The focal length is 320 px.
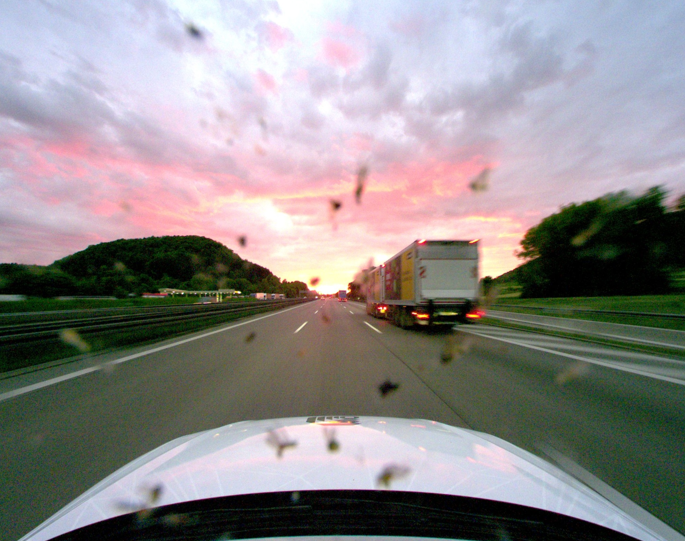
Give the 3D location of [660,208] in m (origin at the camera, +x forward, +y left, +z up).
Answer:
(52.48, -48.55, 9.20)

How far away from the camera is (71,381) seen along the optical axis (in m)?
5.87

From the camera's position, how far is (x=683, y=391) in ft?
17.1

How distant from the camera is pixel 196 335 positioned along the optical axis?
13.9 m

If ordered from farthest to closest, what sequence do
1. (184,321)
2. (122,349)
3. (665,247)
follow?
1. (665,247)
2. (184,321)
3. (122,349)

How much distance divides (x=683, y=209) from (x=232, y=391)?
230 ft

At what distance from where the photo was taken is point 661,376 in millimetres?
6249

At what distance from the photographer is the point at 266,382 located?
227 inches

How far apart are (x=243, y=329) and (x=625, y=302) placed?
33.7m

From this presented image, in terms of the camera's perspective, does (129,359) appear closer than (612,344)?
Yes

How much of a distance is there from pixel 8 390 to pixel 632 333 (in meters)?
20.3

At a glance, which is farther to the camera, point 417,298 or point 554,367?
point 417,298

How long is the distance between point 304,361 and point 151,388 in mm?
3401

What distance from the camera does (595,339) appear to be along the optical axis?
12100mm

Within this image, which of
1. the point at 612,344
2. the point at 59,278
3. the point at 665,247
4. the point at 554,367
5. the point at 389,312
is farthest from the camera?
the point at 59,278

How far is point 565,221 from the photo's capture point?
74443mm

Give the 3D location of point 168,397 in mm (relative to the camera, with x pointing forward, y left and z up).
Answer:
(4931, 2811, -2016)

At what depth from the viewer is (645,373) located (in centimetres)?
650

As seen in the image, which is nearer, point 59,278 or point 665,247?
point 665,247

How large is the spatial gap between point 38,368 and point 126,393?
3470 mm

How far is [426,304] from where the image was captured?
11.9 metres

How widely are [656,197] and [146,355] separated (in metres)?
71.8

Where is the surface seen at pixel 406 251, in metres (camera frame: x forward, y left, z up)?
(14.73, -2.83, 0.80)
